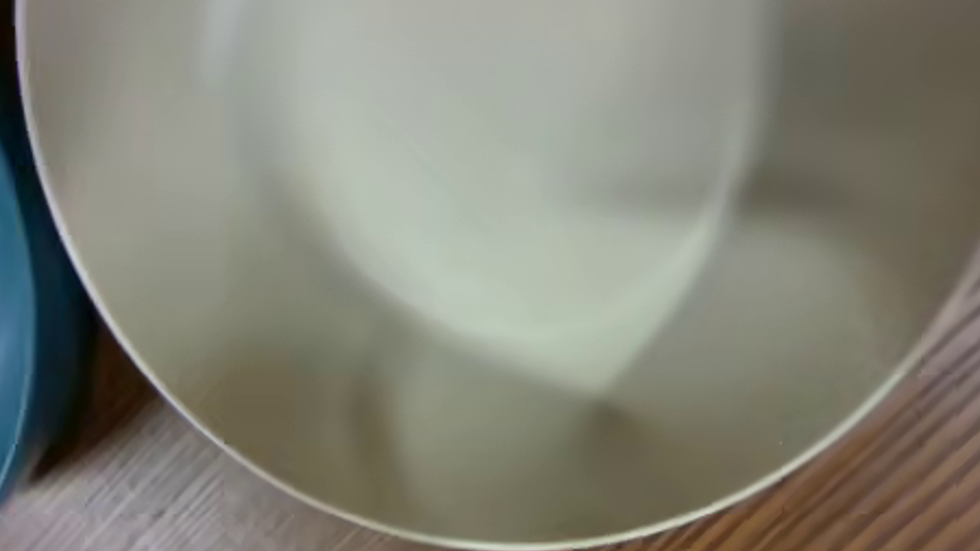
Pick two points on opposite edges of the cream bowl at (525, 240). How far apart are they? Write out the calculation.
Actual span ≈ 19.2 cm
Edges: (72, 253), (974, 253)
Span in the image = 974 − 72 = 902 px
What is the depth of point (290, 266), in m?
0.197
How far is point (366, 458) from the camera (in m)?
0.176
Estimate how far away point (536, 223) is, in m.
0.194
